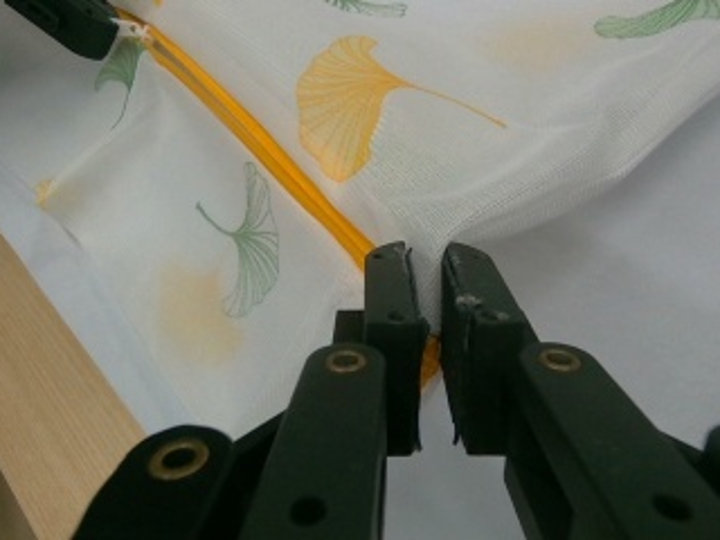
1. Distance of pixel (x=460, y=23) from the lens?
19.8 centimetres
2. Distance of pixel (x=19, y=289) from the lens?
25.5 centimetres
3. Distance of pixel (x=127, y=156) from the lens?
24.0 centimetres
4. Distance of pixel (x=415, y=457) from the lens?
14.9 centimetres
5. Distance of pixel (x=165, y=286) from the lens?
20.7 centimetres
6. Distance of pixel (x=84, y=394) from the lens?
22.0 centimetres
